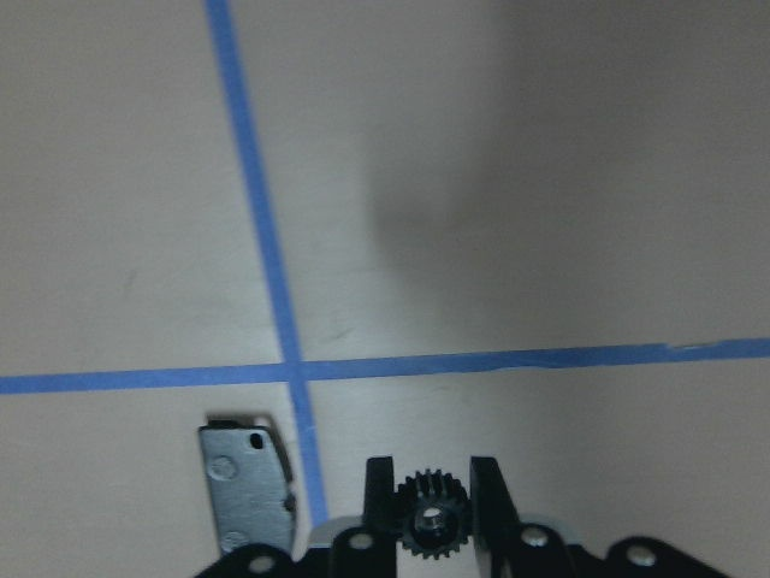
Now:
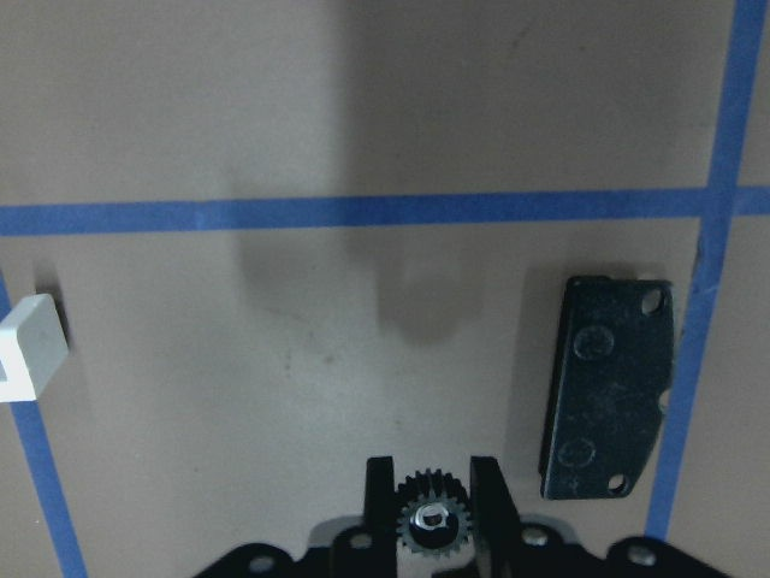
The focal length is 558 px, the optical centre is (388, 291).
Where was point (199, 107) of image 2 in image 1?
out of view
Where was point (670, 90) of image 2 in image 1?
[238, 307]
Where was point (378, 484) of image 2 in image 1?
on the gripper
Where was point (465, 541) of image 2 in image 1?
on the gripper
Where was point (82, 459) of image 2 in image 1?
out of view
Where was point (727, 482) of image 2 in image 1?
hidden
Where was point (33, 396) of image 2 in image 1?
out of view
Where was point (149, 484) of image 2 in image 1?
out of view
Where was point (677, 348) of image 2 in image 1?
[297, 467]
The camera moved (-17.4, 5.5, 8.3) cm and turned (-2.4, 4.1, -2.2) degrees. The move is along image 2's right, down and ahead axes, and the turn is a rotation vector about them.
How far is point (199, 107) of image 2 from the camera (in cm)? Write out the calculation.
Match in image 1: out of view, so can't triangulate
Depth by eye ≈ 16.4 cm
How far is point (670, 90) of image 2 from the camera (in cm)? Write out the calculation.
Match in image 1: (238, 307)
Lens distortion: small
Corrected for the turn = (238, 307) rotated by (2.4, -4.1, 2.2) degrees = (194, 277)
Disparity in x = 194 - 670 = -476 px
Pixels from centre = 194 - 388 = -194 px
Depth = (focal length * move right - pixels from centre * move ahead) / disparity = (558 * (-17.4) - (-194) * 8.3) / (-476) = (-9709.2 - (-1610.2)) / (-476) = -8099 / (-476) = 17.0 cm
